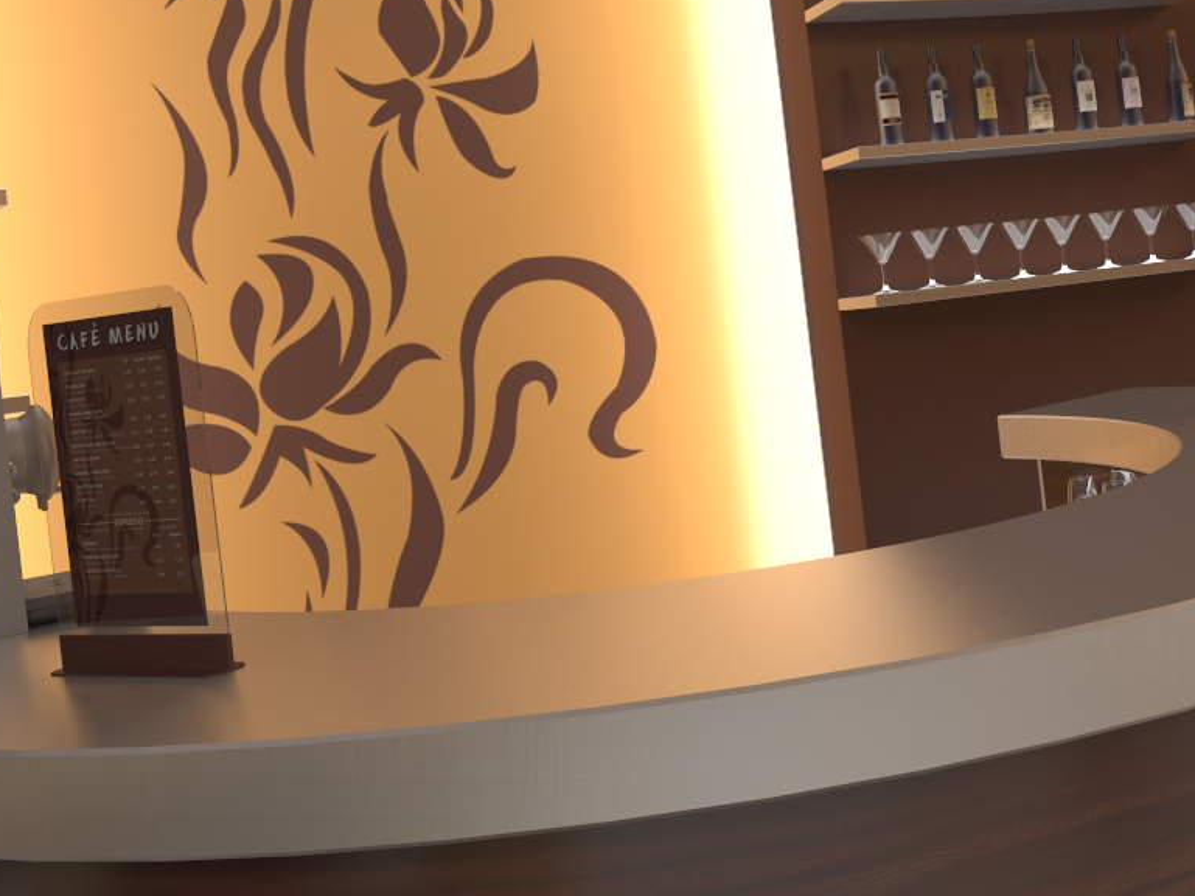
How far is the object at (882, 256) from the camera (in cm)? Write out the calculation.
Opposite edges: (882, 233), (882, 290)
Real size: about 16.8 cm
Size in the image = 290 - 233 = 57 px
Focal length: about 1380 px
Distance = focal length * real size / size in the image = 1380 * 16.8 / 57 = 406.7 cm
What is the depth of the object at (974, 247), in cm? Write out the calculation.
Opposite edges: (961, 225), (979, 279)
Real size: about 17.2 cm
Size in the image = sqrt((979 - 961)^2 + (279 - 225)^2) = 57 px
Distance = focal length * real size / size in the image = 1380 * 17.2 / 57 = 416.4 cm
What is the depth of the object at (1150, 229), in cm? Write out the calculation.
Opposite edges: (1149, 206), (1149, 260)
Real size: about 17.2 cm
Size in the image = 260 - 206 = 54 px
Distance = focal length * real size / size in the image = 1380 * 17.2 / 54 = 439.6 cm
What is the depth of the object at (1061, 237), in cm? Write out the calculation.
Opposite edges: (1061, 216), (1068, 269)
Real size: about 16.5 cm
Size in the image = sqrt((1068 - 1061)^2 + (269 - 216)^2) = 53 px
Distance = focal length * real size / size in the image = 1380 * 16.5 / 53 = 429.6 cm
